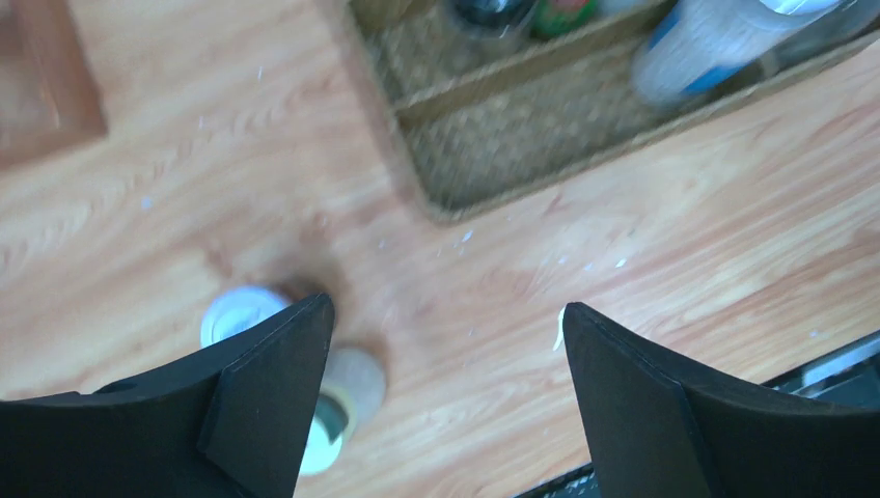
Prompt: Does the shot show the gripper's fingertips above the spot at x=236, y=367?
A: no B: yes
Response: B: yes

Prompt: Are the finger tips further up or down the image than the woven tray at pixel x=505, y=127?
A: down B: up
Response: A: down

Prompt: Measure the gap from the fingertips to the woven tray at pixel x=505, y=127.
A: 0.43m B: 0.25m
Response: B: 0.25m

